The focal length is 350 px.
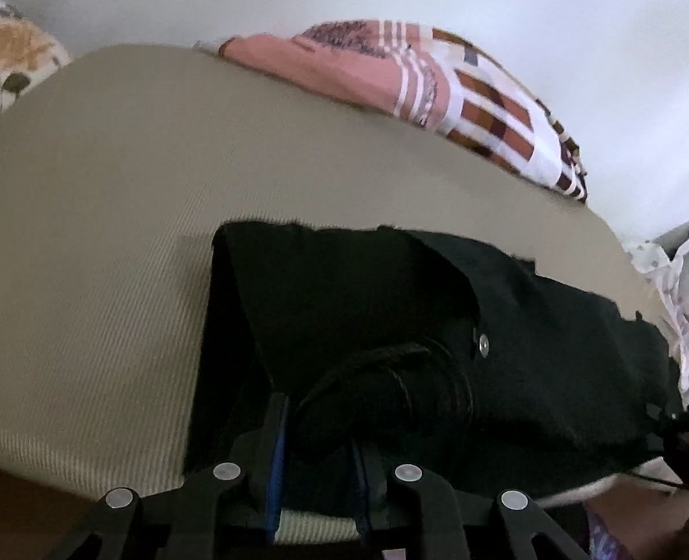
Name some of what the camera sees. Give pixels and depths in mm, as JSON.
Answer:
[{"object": "beige ribbed cushion", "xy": [55, 281], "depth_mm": 169}]

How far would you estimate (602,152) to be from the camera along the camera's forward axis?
0.678 meters

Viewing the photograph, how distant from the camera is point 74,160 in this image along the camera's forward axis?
232 millimetres

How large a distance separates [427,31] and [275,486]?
0.696 metres

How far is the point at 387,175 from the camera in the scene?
37.6 centimetres

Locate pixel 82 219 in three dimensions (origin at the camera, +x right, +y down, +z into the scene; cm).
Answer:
(-18.8, -4.9, 20.2)

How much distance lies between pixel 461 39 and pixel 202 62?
454 mm

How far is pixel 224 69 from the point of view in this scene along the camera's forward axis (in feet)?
1.405

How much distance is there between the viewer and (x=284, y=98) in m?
0.417

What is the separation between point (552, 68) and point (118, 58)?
794 mm

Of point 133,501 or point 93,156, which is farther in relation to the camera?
point 93,156

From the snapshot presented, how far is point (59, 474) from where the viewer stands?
114 mm

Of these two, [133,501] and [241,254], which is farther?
[241,254]

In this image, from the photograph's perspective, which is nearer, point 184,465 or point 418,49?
point 184,465

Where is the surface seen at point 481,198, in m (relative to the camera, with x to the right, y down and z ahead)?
(0.183, -0.111, 0.438)

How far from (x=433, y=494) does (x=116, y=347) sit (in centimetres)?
17.9

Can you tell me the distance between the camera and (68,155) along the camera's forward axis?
0.232 meters

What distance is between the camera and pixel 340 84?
0.436 m
